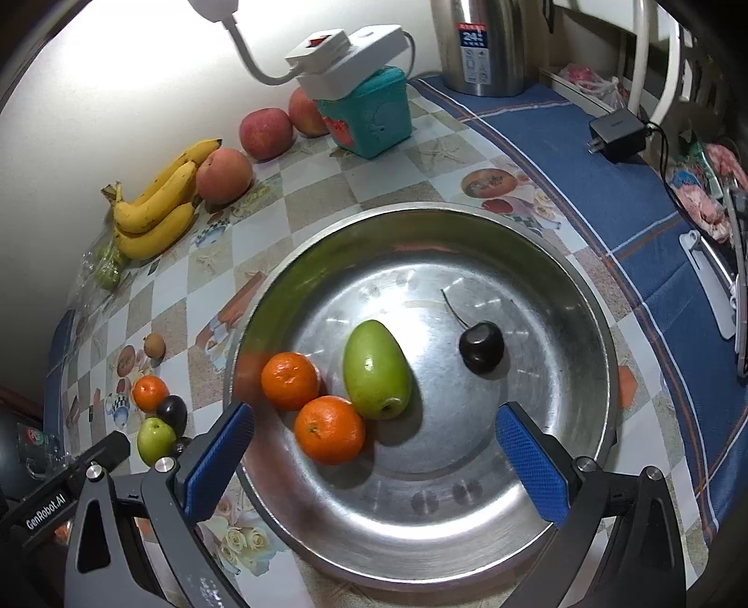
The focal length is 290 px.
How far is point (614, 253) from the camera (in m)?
0.164
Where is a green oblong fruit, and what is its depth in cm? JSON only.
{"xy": [377, 379], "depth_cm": 14.4}
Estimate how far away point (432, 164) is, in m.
0.241
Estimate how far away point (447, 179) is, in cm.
22.9
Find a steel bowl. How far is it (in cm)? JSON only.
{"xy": [429, 510], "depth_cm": 13.9}
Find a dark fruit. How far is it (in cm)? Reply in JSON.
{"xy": [172, 410], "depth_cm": 19.0}
